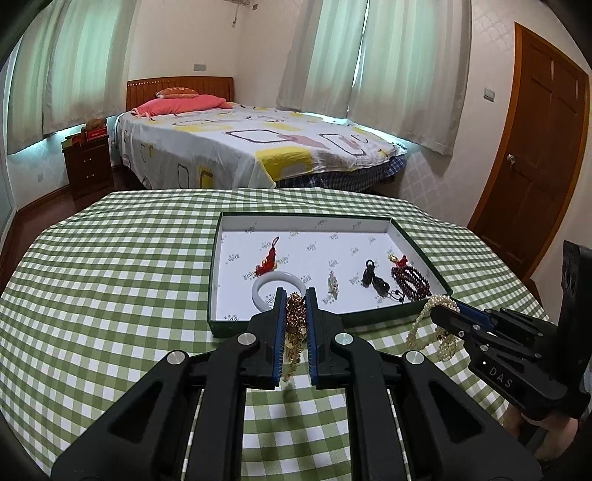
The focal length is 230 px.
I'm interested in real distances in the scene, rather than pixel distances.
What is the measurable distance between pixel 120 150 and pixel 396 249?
211.1cm

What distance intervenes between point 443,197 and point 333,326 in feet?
6.073

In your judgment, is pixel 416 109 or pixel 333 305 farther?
pixel 416 109

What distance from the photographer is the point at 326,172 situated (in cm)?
81.6

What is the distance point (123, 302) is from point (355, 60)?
2083 mm

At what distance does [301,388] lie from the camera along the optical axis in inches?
7.32

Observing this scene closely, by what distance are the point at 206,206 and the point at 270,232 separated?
0.154 meters

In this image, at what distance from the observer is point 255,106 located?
2288 mm

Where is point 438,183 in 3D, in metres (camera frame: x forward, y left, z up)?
(1.486, -1.099, 0.431)

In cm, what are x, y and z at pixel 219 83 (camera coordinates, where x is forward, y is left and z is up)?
(217.3, 93.2, 187.7)

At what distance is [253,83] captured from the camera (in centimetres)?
217.6

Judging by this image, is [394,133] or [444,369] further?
[394,133]

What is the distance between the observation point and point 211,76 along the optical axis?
207.6 centimetres

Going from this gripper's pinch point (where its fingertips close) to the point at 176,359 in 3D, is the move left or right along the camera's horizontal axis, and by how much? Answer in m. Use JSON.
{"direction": "left", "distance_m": 0.039}

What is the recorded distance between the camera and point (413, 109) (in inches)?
51.62

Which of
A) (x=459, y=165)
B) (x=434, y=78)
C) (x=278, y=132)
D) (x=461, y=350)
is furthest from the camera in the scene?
(x=459, y=165)

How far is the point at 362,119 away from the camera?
1.599m

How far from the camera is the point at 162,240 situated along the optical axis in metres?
0.331

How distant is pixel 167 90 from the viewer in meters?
1.587

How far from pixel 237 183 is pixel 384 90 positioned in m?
1.491

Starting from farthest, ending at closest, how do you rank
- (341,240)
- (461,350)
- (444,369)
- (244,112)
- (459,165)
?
(244,112) → (459,165) → (341,240) → (461,350) → (444,369)

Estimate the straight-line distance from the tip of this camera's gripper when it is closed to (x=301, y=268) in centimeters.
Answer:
19.8

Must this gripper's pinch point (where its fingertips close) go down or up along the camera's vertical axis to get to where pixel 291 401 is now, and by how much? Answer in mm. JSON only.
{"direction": "down", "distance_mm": 117}

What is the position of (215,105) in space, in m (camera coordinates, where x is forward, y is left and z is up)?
(1.817, 0.771, 1.279)

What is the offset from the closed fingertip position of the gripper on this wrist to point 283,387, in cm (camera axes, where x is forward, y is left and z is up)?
(5.5, 1.2, -10.8)

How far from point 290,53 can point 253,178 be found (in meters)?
1.959
